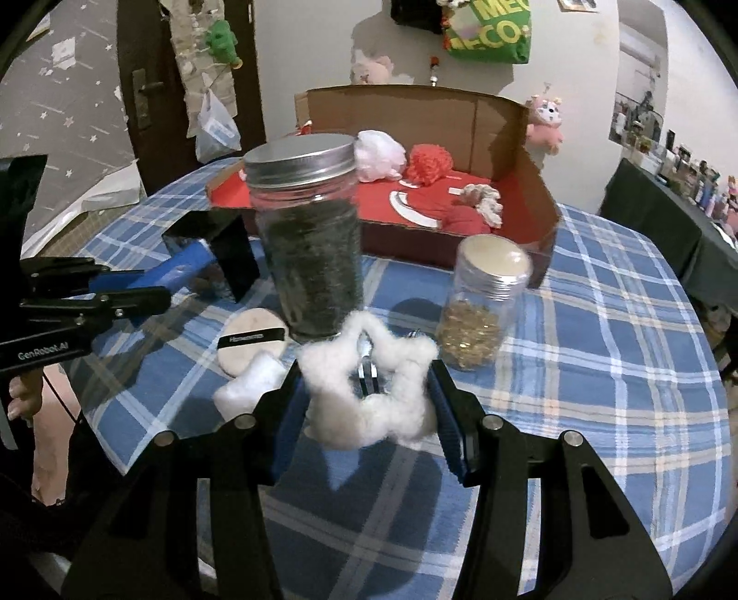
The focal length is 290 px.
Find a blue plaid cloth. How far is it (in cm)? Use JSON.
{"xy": [605, 355], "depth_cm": 16.5}
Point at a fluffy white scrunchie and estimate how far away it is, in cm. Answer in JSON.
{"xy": [344, 422], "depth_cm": 9.3}
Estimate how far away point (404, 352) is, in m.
0.117
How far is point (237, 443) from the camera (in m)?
0.063
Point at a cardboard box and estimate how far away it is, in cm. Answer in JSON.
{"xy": [480, 128], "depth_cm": 35.1}
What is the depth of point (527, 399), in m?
0.152
